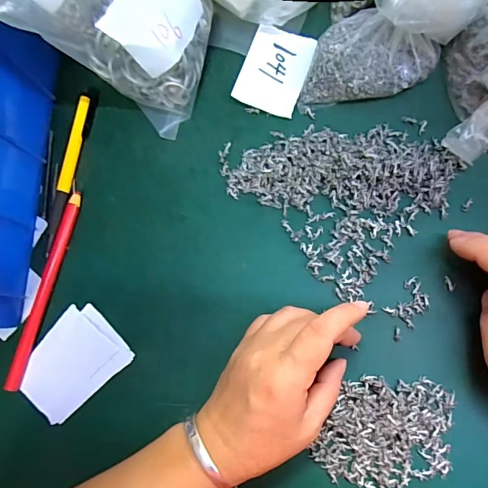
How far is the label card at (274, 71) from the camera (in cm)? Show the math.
Edge pixels: (287, 32), (259, 110)
Actual size parallel to the image plane ~ 6.7 cm
Size in the image = sqrt((287 - 259)**2 + (110 - 32)**2) = 83 px
Focal length ~ 400 px
Depth = focal length * actual size / size in the image = 400 * 6.7 / 83 = 32.3 cm
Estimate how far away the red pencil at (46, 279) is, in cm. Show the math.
Edge pixels: (78, 192), (10, 391)
Actual size parallel to the image plane ~ 16.2 cm
Size in the image = sqrt((78 - 10)**2 + (391 - 192)**2) = 210 px
Depth = focal length * actual size / size in the image = 400 * 16.2 / 210 = 30.9 cm
